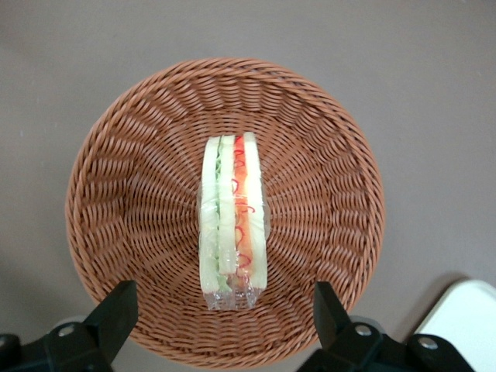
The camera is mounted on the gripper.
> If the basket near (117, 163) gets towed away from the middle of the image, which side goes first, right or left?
left
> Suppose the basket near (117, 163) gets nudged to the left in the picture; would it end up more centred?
no
